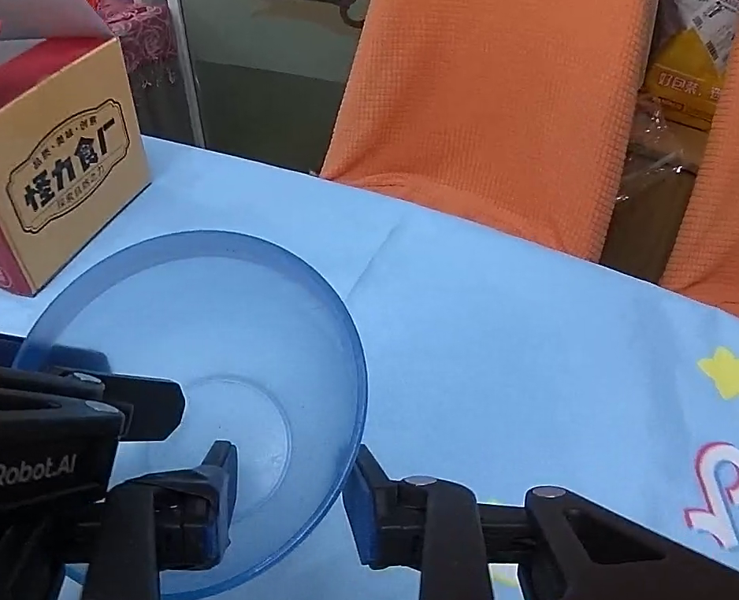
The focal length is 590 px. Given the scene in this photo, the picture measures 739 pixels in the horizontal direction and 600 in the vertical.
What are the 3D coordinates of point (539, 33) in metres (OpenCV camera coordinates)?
(0.202, -0.303, 0.609)

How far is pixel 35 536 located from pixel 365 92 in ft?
2.430

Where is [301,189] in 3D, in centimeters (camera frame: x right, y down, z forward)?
(-4.2, -6.9, 36.0)

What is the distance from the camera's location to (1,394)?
8.0 centimetres

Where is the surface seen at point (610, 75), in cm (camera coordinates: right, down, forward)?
(27.1, -24.4, 57.9)

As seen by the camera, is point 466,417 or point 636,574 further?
point 466,417

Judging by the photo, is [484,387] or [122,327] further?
[484,387]

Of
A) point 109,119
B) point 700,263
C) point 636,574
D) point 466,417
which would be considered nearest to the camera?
point 636,574

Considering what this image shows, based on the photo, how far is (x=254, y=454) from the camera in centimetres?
15.2

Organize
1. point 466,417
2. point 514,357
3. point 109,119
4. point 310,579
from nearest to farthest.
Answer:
point 310,579, point 466,417, point 514,357, point 109,119

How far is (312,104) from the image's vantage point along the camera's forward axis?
59.00 inches

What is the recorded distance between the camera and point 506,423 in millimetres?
242

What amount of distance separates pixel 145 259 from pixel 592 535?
128 millimetres

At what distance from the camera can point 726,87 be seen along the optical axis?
1.856ft

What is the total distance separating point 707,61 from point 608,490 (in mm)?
894

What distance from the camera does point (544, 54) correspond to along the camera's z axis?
0.615m

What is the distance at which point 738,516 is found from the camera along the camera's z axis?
204 mm

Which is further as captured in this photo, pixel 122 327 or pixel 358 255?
pixel 358 255

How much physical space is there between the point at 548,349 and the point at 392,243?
0.341 ft

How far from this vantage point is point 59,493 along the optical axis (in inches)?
3.22

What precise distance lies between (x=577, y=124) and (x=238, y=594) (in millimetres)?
599

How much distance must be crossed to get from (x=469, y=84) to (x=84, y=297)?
635 mm

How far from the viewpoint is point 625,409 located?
24.6 cm
